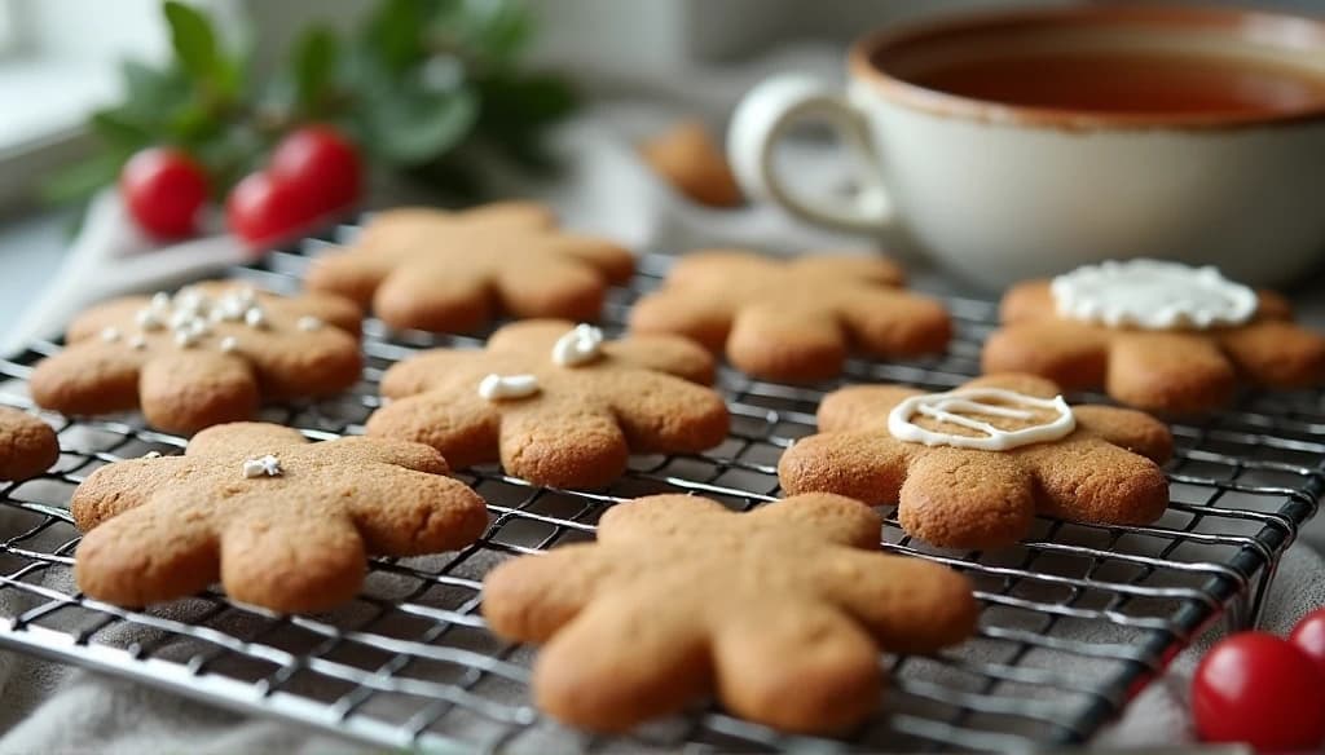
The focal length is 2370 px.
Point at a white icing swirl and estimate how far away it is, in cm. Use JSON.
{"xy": [1153, 297], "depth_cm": 45.4}
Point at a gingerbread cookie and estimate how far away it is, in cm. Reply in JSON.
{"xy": [726, 613], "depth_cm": 35.4}
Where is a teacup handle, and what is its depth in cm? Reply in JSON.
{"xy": [775, 124], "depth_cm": 50.6}
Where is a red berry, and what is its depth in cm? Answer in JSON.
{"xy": [164, 193], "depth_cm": 53.6}
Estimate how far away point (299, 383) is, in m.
0.437
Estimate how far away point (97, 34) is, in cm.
61.8
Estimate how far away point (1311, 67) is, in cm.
50.2
